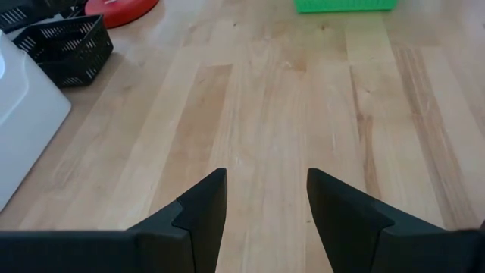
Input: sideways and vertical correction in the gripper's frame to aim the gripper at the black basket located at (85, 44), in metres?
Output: 0.235 left and 0.064 up
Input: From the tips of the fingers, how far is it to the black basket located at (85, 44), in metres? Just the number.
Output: 0.362
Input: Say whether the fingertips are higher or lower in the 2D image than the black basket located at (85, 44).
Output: lower
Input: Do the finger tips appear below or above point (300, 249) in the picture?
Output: above
